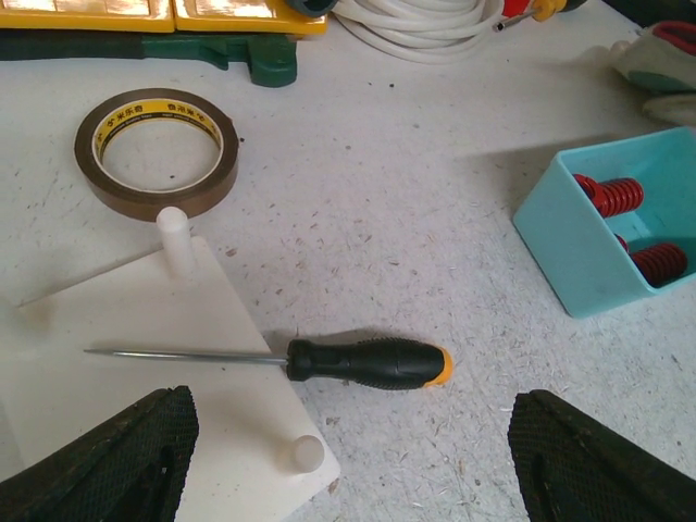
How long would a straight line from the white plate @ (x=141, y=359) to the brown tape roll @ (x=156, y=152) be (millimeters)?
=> 150 mm
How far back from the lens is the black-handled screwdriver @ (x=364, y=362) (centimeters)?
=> 23.5 cm
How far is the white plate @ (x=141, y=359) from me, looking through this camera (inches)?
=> 8.6 in
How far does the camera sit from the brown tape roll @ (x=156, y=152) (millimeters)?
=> 293 mm
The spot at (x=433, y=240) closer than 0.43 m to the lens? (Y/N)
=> Y
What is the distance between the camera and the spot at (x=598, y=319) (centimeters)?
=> 31.7 cm
